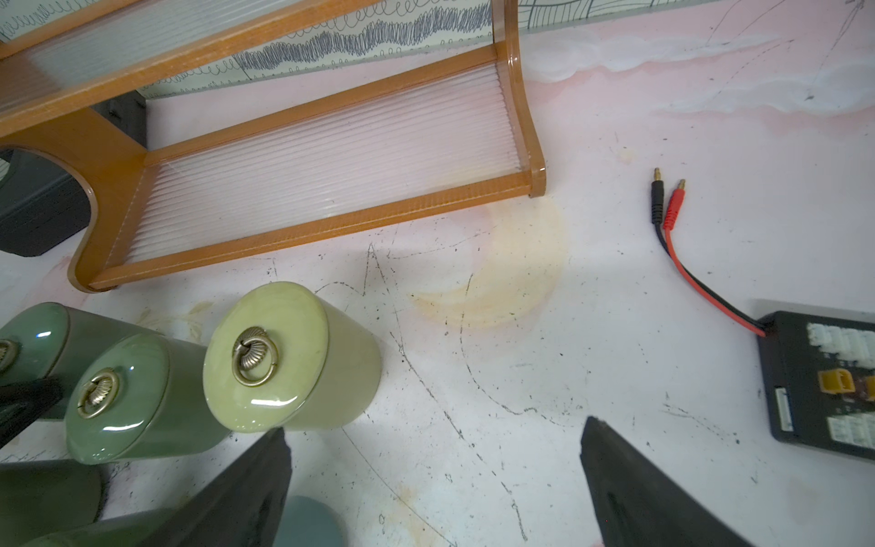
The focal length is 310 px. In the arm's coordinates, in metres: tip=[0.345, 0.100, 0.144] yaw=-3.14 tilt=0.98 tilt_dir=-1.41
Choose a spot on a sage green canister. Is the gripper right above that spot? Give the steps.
Sage green canister: at (138, 413)
Where the gripper would land: (476, 446)
Offset right in the picture ≈ -0.198 m
Offset up in the picture ≈ 0.012 m
Picture right, in the arm's axes = (cos(yaw), sin(yaw)) = (cos(-3.14), sin(-3.14)) = (-1.000, -0.002)
Picture up, in the arm's axes = (-sin(yaw), cos(yaw)) = (0.002, -1.000)
Move = offset right * picture right + offset up * picture up = -0.198 * (-1.000, -0.002) + 0.012 * (0.002, -1.000) = (0.198, -0.012) m
Goal = tip + move = (0.345, 0.100) + (0.198, -0.012) = (0.543, 0.088) m
Length of the move = sqrt(0.198^2 + (-0.012)^2) = 0.198 m
Lined up (within 0.02 m)? 0.198 >= 0.02, so no
